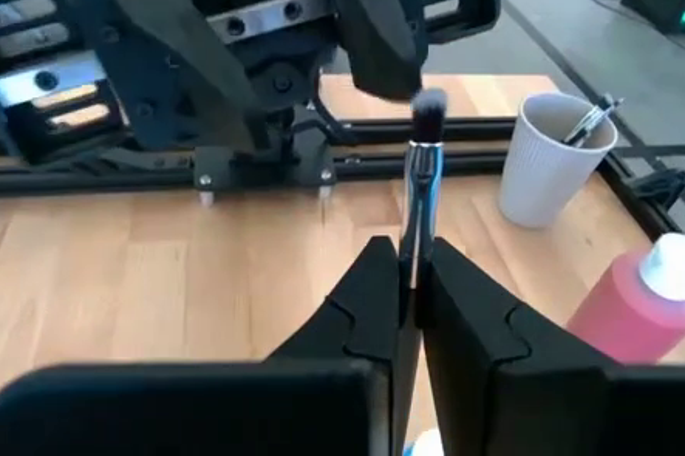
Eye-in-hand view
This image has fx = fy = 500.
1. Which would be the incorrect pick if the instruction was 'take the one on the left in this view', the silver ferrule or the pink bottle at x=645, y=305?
the pink bottle
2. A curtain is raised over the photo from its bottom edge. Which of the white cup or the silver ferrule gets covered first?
the silver ferrule
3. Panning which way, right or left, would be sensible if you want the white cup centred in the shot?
right
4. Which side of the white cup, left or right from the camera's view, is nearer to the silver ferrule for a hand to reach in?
left
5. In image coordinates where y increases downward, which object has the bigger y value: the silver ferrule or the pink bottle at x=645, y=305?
the pink bottle
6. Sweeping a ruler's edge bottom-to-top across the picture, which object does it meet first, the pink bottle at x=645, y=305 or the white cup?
the pink bottle
